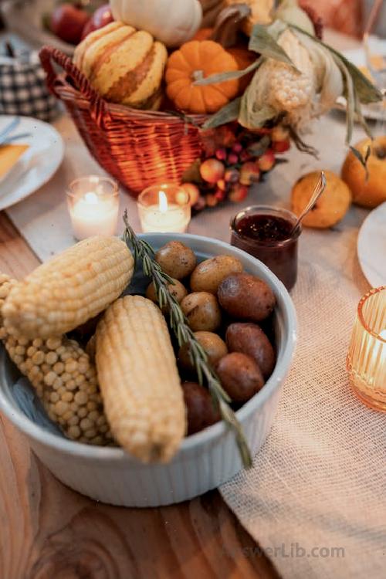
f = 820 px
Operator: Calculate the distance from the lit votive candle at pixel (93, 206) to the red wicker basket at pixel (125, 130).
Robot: 87 millimeters
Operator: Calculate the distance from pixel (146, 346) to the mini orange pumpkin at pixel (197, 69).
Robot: 363 millimeters
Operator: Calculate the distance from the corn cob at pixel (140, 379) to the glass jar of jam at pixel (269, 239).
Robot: 257 millimeters
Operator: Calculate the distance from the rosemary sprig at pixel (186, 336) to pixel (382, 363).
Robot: 169 millimeters
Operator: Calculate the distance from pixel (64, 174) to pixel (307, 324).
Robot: 382 millimeters
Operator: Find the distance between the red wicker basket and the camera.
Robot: 844 millimeters
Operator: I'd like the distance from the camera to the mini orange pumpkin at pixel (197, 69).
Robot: 853 millimeters
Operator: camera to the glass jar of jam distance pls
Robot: 788 millimeters
